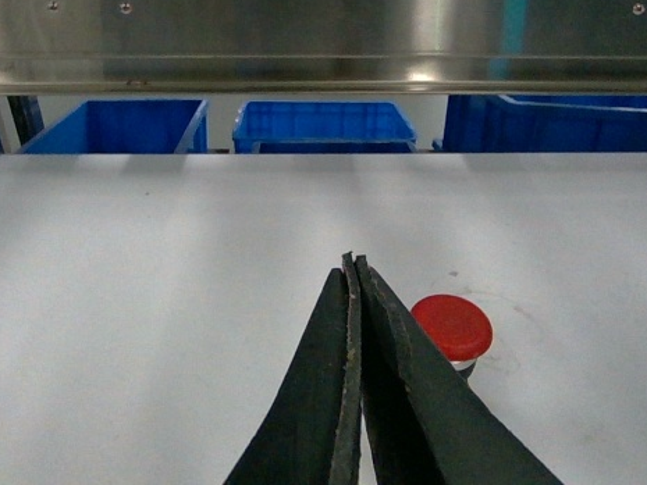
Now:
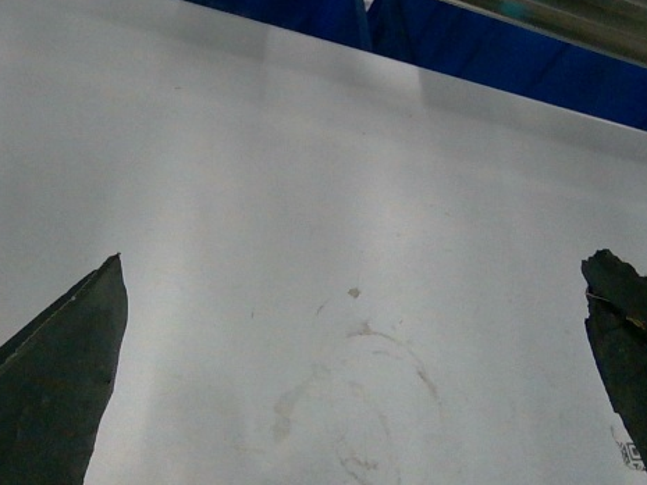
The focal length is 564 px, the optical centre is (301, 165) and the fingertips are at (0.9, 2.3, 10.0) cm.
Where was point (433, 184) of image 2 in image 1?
[491, 210]
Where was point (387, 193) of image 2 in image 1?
[460, 221]
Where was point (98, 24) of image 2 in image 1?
[249, 174]
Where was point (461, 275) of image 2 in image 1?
[528, 254]
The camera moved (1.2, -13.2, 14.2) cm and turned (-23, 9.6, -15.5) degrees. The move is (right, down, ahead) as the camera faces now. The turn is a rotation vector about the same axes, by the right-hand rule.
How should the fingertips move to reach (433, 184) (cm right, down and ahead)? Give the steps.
Match in image 1: (491, 210)
Lens distortion: small
Without the rotation = (491, 210) rotated by (23, -9.6, 15.5) degrees = (407, 20)
Shift in y = 20 - 184 = -164 px
Pixels from centre = 20 - 165 = -145 px
Depth = (focal length * move down - pixels from centre * move ahead) / shift = (564 * (-13.2) - (-145) * 14.2) / (-164) = (-7444.8 - (-2059)) / (-164) = -5385.8 / (-164) = 32.8 cm
Right of the camera = (x - centre x) * depth / focal length = (433 - 301) * 32.8 / 564 = 7.7 cm
Down from the camera = (y - centre y) * depth / focal length = (184 - 165) * 32.8 / 564 = 1.1 cm
From the fingertips = (right, down, depth) - fingertips = (7.7, 1.1, 32.8) - (0.9, 2.3, 10.0) = (6.8, -1.2, 22.8) cm
Would the fingertips close on that exact spot? no
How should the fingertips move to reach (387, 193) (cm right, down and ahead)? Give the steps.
Match in image 1: (460, 221)
Lens distortion: small
Without the rotation = (460, 221) rotated by (23, -9.6, 15.5) degrees = (375, 22)
Shift in y = 22 - 193 = -171 px
Pixels from centre = 22 - 165 = -143 px
Depth = (focal length * move down - pixels from centre * move ahead) / shift = (564 * (-13.2) - (-143) * 14.2) / (-171) = (-7444.8 - (-2030.6)) / (-171) = -5414.2 / (-171) = 31.7 cm
Right of the camera = (x - centre x) * depth / focal length = (387 - 301) * 31.7 / 564 = 4.8 cm
Down from the camera = (y - centre y) * depth / focal length = (193 - 165) * 31.7 / 564 = 1.6 cm
From the fingertips = (right, down, depth) - fingertips = (4.8, 1.6, 31.7) - (0.9, 2.3, 10.0) = (3.9, -0.7, 21.7) cm
Would the fingertips close on that exact spot? no
